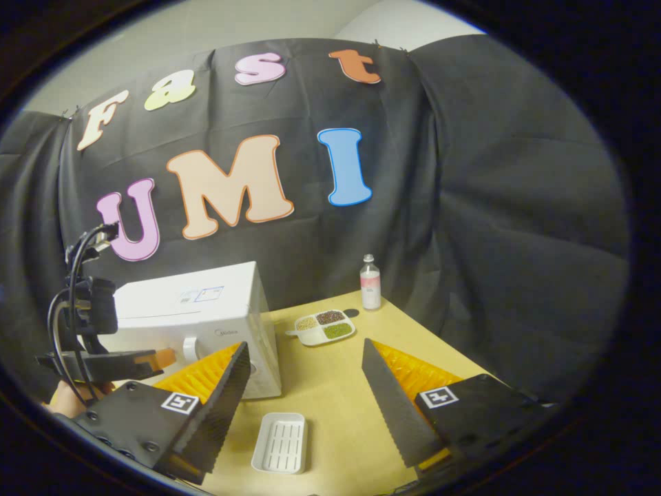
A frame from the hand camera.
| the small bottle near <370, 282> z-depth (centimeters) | 63.9 |
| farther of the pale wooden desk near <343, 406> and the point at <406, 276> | point at <406, 276> |
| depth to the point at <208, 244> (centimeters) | 63.0 |
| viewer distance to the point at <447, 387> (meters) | 0.068 |
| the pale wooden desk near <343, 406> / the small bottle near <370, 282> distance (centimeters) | 40.2 |
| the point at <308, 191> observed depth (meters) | 0.688 |
